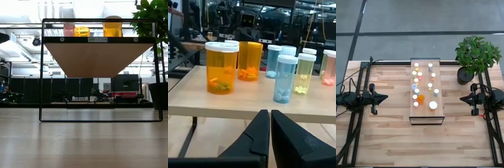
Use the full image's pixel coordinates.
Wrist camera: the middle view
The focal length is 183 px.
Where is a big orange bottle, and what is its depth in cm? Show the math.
Location: (221, 67)
Edges: (206, 68), (235, 68)
Size in pixels = 235 - 206 = 29 px
Real size ≈ 4.0 cm
Distance = focal length · real size / size in pixels = 183 · 4.0 / 29 = 25.2 cm
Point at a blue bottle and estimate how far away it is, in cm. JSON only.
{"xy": [284, 78], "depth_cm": 23.9}
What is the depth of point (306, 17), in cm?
452.3
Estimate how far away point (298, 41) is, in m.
4.377
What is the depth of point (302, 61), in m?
0.275
